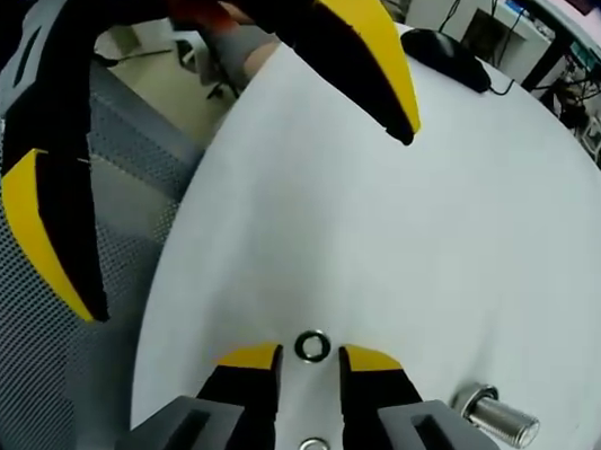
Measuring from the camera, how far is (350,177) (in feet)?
0.48

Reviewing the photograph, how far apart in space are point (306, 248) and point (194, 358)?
0.313ft

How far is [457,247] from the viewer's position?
5.21 inches

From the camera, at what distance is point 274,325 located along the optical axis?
0.403 feet

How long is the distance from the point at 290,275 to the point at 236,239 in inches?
1.51

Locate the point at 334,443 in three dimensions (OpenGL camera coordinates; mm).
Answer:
(21, -132, -99)

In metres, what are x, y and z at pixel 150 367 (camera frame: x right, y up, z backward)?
(-0.100, -0.092, -0.114)

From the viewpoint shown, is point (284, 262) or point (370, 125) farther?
point (370, 125)

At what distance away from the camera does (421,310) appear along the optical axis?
122 millimetres

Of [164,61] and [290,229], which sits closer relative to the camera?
[290,229]

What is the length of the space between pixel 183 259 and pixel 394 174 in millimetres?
145

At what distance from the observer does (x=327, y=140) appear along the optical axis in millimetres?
156

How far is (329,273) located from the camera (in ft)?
0.43

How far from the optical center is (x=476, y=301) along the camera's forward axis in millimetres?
122

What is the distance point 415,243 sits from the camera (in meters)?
0.13

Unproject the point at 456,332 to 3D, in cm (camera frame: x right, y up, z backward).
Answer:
(9.9, -6.6, -11.7)

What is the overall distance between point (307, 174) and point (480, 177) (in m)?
0.14

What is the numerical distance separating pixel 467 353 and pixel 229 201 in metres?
0.18

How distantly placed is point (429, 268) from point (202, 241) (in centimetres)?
13.9

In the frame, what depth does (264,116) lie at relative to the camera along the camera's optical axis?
164 mm

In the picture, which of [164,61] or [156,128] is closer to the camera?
[156,128]
